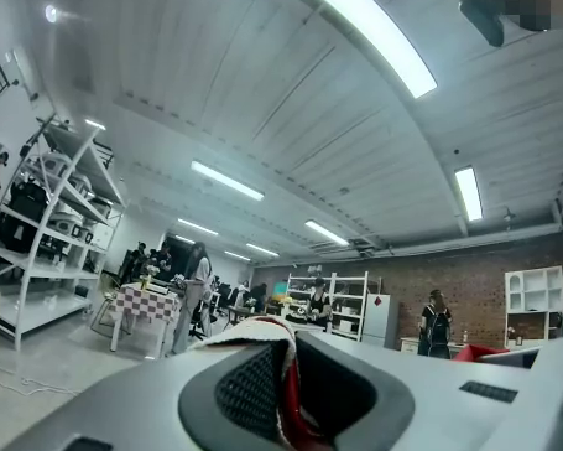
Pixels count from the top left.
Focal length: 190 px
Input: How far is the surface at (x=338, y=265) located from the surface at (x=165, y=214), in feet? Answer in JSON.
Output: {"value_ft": 17}
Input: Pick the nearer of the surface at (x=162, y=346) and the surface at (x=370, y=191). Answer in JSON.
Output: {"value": "surface at (x=162, y=346)"}
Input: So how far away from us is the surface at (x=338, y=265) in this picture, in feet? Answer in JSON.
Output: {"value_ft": 17}
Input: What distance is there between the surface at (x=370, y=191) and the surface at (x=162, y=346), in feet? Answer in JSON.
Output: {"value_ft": 13}
